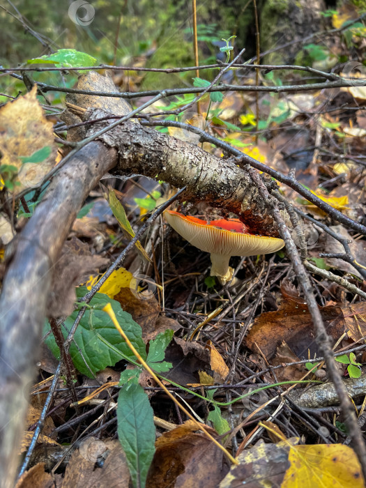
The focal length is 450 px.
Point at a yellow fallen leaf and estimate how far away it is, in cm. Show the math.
Pixel: (114, 282)
Edge pixels: (86, 286), (136, 279)
Apparent size = √((136 − 86)² + (286 − 279)²) = 50 px
True size ≈ 4.3 cm
Distance from the camera = focal length × true size ÷ apparent size = 450 × 4.3 ÷ 50 = 38.7 cm
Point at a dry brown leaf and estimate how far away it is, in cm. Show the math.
Pixel: (292, 329)
Edge pixels: (244, 339), (344, 320)
Apparent size = √((344 − 244)² + (339 − 320)²) = 102 px
True size ≈ 8.2 cm
Distance from the camera = focal length × true size ÷ apparent size = 450 × 8.2 ÷ 102 = 36.2 cm
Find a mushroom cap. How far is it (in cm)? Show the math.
Pixel: (221, 236)
Edge pixels: (165, 218), (281, 247)
Apparent size = √((281 − 165)² + (247 − 218)²) = 120 px
True size ≈ 9.8 cm
Distance from the camera = focal length × true size ÷ apparent size = 450 × 9.8 ÷ 120 = 36.8 cm
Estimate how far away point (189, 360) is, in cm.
34.8
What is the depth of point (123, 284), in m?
0.388
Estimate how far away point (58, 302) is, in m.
0.239
